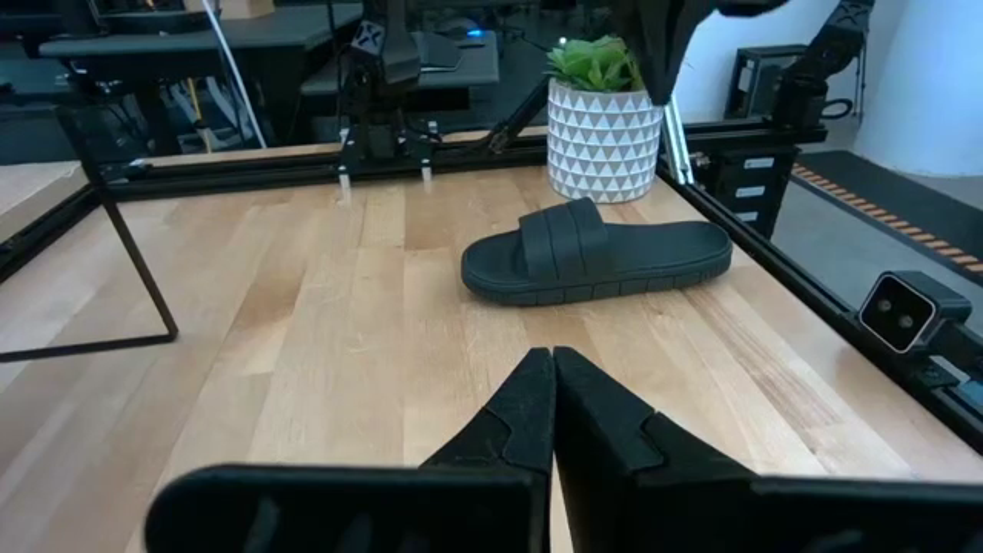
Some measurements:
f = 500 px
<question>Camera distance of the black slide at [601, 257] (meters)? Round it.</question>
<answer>0.40 m</answer>
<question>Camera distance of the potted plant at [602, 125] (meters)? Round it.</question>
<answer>0.56 m</answer>
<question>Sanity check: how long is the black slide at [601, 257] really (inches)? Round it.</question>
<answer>10 in</answer>
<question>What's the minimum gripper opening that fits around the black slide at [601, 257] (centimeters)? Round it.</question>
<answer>9 cm</answer>
